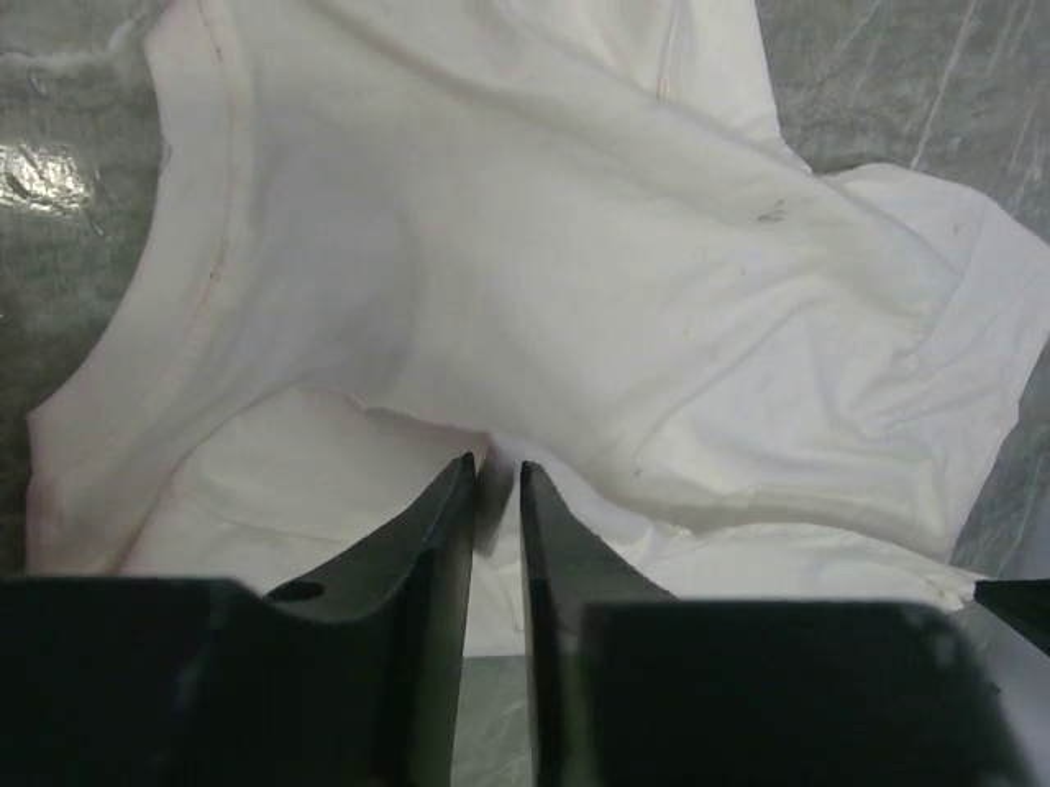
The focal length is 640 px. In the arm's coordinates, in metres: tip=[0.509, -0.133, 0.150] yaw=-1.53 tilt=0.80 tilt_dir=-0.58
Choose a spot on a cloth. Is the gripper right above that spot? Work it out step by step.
Cloth: pixel (522, 228)
Where the gripper would land: (344, 367)
Error right in the picture ~ 0.081 m
Error up in the picture ~ 0.055 m
Picture right, in the arm's axes = (cos(yaw), sin(yaw)) = (cos(-1.53), sin(-1.53)) = (0.041, -0.999)
Picture up, in the arm's axes = (-sin(yaw), cos(yaw)) = (0.999, 0.041)
Move = error right * picture right + error up * picture up = 0.081 * (0.041, -0.999) + 0.055 * (0.999, 0.041) = (0.058, -0.079) m
Goal = tip + move = (0.509, -0.133) + (0.058, -0.079) = (0.567, -0.212) m
Length of the move = sqrt(0.058**2 + (-0.079)**2) = 0.098 m
Lined up (within 0.02 m)? 0.098 >= 0.02, so no
